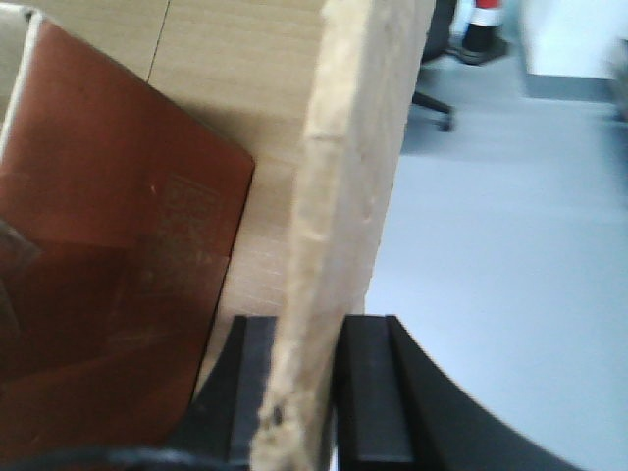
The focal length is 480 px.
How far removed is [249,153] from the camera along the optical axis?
290 millimetres

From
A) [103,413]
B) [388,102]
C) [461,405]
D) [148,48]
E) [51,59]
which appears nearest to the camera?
[461,405]

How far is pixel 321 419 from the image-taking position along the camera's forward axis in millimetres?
90

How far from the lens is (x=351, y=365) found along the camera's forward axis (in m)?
0.091

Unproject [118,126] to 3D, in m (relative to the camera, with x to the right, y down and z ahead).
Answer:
(-0.094, -0.044, 0.233)

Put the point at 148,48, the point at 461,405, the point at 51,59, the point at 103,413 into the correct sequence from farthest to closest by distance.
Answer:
1. the point at 148,48
2. the point at 103,413
3. the point at 51,59
4. the point at 461,405

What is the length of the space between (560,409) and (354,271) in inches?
48.37

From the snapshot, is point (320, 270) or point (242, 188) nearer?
point (320, 270)

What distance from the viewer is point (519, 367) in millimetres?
1145

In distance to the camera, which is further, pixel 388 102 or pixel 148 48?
pixel 148 48

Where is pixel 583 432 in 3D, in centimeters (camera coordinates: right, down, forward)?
(62.3, 49.5, 112.5)

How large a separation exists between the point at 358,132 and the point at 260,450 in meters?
0.058

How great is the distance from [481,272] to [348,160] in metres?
1.116

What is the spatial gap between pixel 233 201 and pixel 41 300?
0.350 ft

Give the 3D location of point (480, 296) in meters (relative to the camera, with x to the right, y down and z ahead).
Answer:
(0.380, 0.178, 1.107)

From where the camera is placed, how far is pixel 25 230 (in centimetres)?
19.6

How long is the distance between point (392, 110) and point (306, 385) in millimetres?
95

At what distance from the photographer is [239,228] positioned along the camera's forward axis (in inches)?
11.32

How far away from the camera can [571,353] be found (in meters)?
1.162

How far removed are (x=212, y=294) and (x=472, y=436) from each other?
223mm

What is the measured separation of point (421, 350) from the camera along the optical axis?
9.4 centimetres

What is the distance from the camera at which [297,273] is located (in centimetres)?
8.2

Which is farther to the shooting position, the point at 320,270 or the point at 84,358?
the point at 84,358
